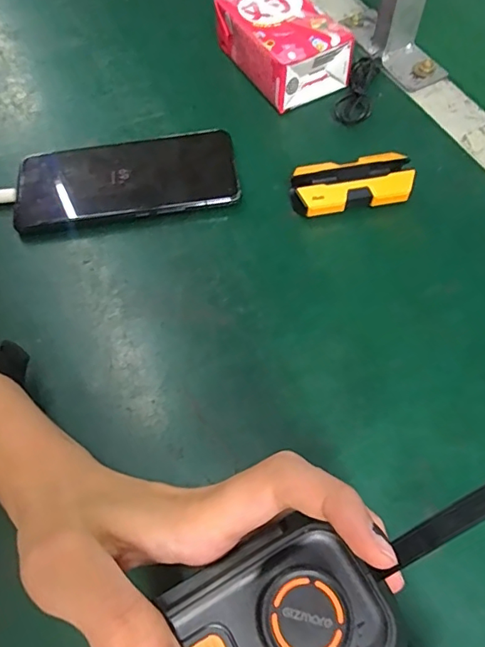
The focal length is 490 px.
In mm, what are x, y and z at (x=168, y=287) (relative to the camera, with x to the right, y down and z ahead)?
(-47, -23, 311)

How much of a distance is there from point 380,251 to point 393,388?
95mm

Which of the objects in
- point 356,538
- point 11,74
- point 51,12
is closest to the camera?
point 356,538

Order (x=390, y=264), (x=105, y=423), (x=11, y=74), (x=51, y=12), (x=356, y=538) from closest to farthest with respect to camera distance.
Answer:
(x=356, y=538) → (x=105, y=423) → (x=390, y=264) → (x=11, y=74) → (x=51, y=12)

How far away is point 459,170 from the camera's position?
352 millimetres

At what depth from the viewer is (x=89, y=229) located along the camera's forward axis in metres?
0.333

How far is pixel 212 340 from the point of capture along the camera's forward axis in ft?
0.961

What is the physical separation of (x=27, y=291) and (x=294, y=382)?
0.593 ft

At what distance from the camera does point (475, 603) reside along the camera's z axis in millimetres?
222

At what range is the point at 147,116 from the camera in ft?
1.280

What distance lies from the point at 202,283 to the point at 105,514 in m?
0.174

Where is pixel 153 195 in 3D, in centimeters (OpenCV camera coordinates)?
(-6.1, -8.8, 33.8)

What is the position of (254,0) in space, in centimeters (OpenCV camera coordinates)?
(1.0, -26.0, 39.2)

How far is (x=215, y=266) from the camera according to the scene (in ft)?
1.044

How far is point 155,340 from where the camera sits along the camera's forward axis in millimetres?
294

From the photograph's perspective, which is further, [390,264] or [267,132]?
[267,132]

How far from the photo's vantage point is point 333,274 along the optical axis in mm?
313

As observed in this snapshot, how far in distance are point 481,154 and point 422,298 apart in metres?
0.137

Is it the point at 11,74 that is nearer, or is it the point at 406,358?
the point at 406,358

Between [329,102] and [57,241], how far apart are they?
235 millimetres

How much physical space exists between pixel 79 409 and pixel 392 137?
0.294 m

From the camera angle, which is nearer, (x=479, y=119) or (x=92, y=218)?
(x=92, y=218)

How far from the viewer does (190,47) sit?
43.4 cm
